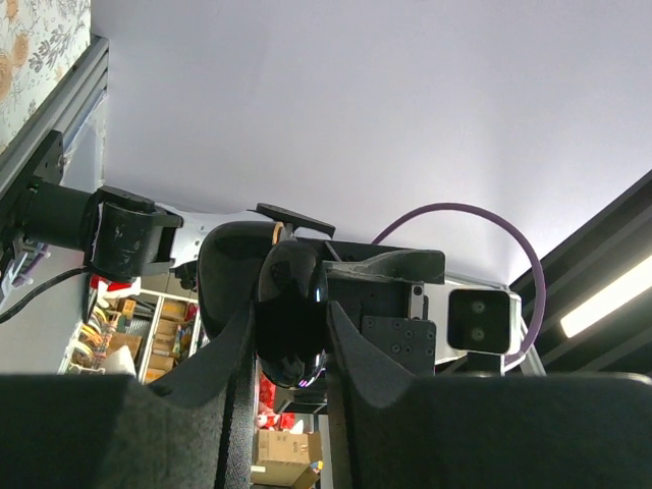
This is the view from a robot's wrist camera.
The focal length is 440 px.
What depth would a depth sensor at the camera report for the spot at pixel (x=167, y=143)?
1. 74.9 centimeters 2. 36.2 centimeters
1
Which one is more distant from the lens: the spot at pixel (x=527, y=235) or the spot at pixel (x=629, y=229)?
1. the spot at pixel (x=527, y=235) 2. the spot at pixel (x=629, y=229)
2
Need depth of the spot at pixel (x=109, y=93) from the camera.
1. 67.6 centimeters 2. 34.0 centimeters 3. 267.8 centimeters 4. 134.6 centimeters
1
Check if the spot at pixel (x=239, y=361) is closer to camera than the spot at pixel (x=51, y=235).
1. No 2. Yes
2
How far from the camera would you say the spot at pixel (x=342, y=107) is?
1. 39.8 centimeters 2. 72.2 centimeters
2
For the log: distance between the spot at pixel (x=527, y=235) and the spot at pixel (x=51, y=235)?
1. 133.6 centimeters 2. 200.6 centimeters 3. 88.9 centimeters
3
